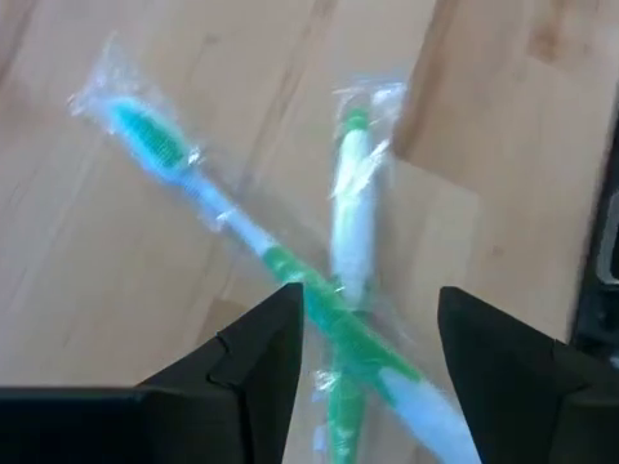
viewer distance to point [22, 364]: 12.4 cm
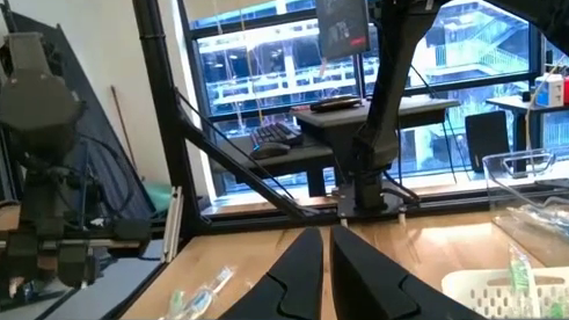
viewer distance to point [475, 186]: 75.8 cm
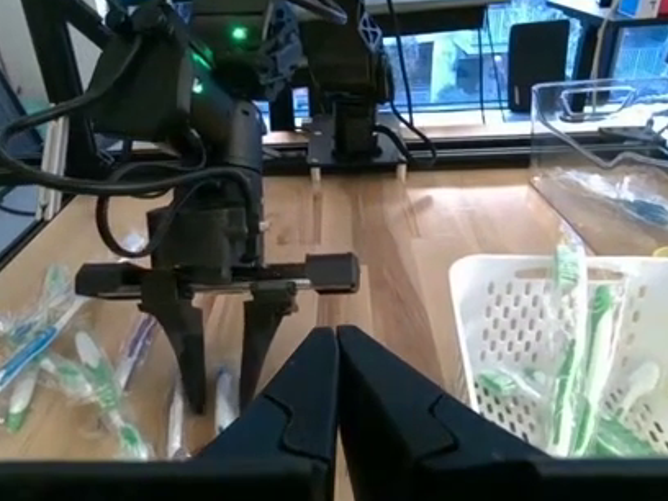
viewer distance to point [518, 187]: 63.0 cm
